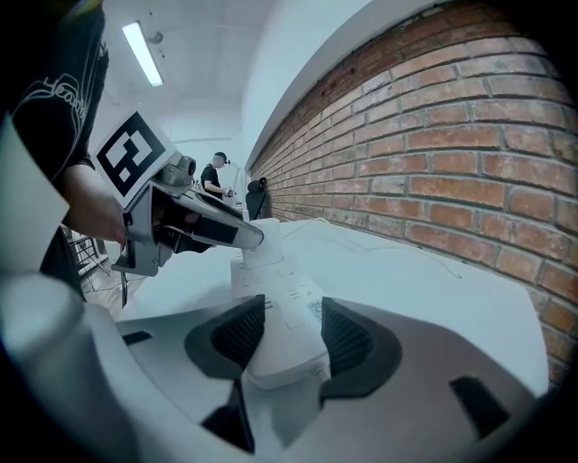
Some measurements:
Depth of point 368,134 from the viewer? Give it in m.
Approximately 0.355 m.
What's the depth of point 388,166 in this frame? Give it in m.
The depth is 0.322 m.
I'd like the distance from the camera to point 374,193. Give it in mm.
It's 386 mm away.
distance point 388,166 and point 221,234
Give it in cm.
Looks like 44.8 cm.
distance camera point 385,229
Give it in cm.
Approximately 36.7 cm.
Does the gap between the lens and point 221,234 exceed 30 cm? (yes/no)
no
